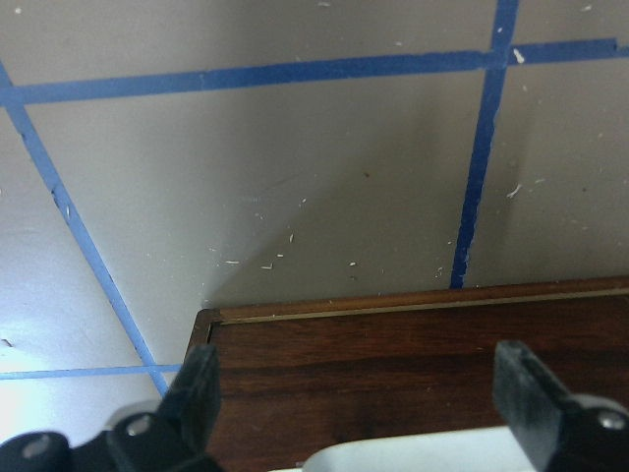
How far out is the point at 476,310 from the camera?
0.993ft

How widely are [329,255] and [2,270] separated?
217 mm

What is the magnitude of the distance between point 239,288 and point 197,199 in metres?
0.077

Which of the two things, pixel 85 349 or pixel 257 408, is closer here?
pixel 257 408

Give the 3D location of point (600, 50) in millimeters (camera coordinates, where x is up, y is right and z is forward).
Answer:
(86, 131, 214)

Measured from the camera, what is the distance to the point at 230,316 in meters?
0.317

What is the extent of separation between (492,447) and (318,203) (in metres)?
0.152

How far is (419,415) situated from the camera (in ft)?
0.815

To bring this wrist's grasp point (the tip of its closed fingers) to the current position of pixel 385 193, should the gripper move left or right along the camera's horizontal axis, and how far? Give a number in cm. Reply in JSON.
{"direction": "right", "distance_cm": 2.5}

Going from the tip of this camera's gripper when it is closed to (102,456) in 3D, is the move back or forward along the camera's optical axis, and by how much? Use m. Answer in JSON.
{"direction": "back", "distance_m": 0.072}

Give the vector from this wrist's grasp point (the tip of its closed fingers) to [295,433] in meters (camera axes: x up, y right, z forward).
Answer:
(-0.069, -0.026, 0.089)

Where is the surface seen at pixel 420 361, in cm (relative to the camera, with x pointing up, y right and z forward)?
(-7.6, 5.9, 27.6)

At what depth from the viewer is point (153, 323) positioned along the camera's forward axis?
1.108ft

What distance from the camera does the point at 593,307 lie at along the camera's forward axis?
11.69 inches

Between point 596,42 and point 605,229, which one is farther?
point 605,229

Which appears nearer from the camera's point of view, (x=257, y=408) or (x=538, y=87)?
(x=538, y=87)

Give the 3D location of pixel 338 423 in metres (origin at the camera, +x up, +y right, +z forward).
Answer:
(-0.103, 0.009, 0.250)

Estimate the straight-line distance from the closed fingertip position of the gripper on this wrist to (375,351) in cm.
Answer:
13.2

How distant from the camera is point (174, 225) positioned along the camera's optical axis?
0.279 meters

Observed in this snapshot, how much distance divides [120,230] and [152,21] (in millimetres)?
130

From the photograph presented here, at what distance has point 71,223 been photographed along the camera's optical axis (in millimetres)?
278

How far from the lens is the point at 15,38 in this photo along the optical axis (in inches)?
8.20

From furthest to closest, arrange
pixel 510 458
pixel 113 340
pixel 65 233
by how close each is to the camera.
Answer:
pixel 113 340, pixel 65 233, pixel 510 458

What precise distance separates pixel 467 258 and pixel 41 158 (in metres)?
0.258

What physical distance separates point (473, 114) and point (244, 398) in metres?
0.202

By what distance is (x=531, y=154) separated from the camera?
25.0 cm

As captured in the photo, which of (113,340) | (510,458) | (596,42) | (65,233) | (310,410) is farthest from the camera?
(113,340)
